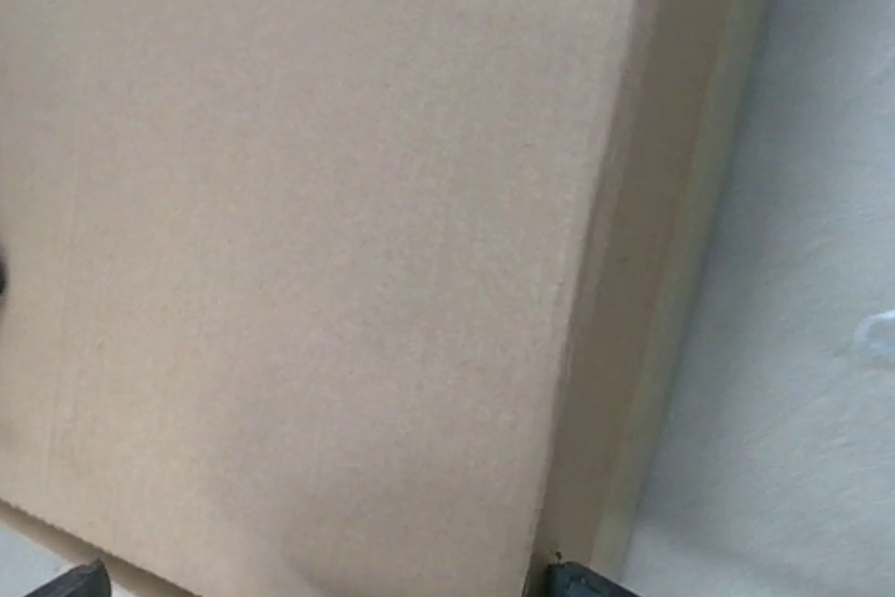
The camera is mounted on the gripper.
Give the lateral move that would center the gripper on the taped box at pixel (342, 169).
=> right: 0.3 cm
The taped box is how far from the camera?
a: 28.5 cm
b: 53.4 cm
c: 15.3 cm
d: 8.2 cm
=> c
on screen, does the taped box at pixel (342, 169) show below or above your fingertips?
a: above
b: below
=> a
